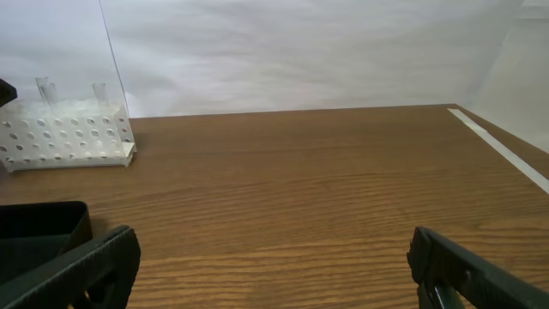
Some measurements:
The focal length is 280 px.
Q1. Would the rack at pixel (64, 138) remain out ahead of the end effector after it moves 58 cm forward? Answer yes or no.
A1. No.

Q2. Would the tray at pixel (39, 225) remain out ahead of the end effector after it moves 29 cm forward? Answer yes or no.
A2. No.

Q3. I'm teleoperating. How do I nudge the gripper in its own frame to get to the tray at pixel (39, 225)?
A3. Left by 27 cm; down by 14 cm; forward by 16 cm.

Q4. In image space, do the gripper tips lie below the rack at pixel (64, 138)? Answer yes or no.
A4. Yes.

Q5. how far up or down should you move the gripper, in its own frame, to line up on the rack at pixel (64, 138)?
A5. Down by 10 cm.

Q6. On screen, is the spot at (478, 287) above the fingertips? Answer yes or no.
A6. No.

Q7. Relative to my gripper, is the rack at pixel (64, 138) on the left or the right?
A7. Left.

